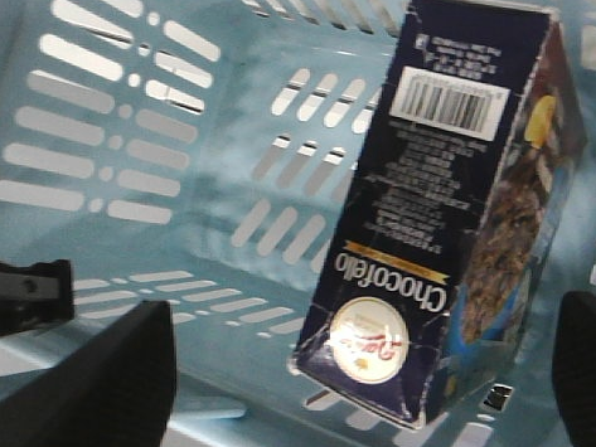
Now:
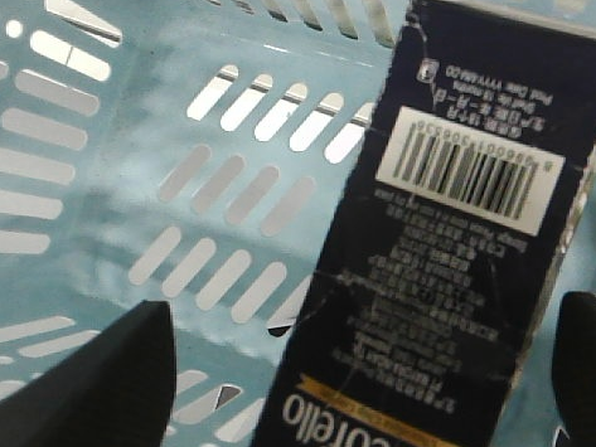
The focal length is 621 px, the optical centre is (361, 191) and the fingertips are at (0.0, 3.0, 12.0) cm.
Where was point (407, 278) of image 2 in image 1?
[410, 175]
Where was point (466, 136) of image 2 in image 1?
[447, 81]
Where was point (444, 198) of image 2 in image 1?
[433, 123]
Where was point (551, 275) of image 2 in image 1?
[501, 165]
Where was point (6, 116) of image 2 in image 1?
[140, 115]
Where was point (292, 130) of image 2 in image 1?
[354, 116]
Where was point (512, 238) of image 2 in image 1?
[477, 144]
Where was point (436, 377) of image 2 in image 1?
[429, 232]
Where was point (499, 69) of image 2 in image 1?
[466, 36]
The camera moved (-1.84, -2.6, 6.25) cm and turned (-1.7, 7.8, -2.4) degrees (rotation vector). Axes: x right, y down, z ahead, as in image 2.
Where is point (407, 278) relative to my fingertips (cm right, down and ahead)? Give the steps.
Same point in image 1: (410, 175)
Lens distortion: small
Corrected for the turn = (410, 175) rotated by (1.7, -7.8, 2.4) degrees = (326, 157)
Disparity in y = 157 - 278 = -121 px
Pixels from centre = 157 - 191 = -34 px
Depth = (focal length × move down - pixels from centre × move ahead) / disparity = (621 × (-2.6) - (-34) × 6.25) / (-121) = (-1614.6 - (-212.5)) / (-121) = -1402.1 / (-121) = 11.6 cm
Right of the camera = (x - centre x) × depth / focal length = (407 - 361) × 11.6 / 621 = 0.9 cm
Down from the camera = (y - centre y) × depth / focal length = (278 - 191) × 11.6 / 621 = 1.6 cm
Offset = (right, down, depth) - fingertips = (0.9, 1.6, 11.6) - (0.0, 3.0, 12.0) = (0.9, -1.4, -0.4) cm
Between the fingers? maybe
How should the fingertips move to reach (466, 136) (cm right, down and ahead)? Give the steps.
Same point in image 1: (447, 81)
Lens distortion: small
Corrected for the turn = (447, 81) rotated by (1.7, -7.8, 2.4) degrees = (367, 65)
Disparity in x = 367 - 466 = -99 px
Pixels from centre = 367 - 361 = 6 px
Depth = (focal length × move right - pixels from centre × move ahead) / disparity = (621 × (-1.84) - 6 × 6.25) / (-99) = (-1142.64 - 37.5) / (-99) = -1180.14 / (-99) = 11.9 cm
Right of the camera = (x - centre x) × depth / focal length = (466 - 361) × 11.9 / 621 = 2.0 cm
Down from the camera = (y - centre y) × depth / focal length = (136 - 191) × 11.9 / 621 = -1.1 cm
Offset = (right, down, depth) - fingertips = (2.0, -1.1, 11.9) - (0.0, 3.0, 12.0) = (2.0, -4.1, -0.1) cm
Between the fingers? no
